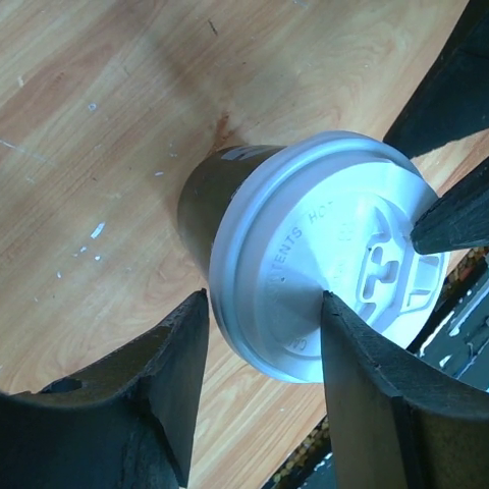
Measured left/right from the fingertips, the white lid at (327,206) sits 0.7 inches to the right.
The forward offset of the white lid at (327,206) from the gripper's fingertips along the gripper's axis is 0.5 inches.
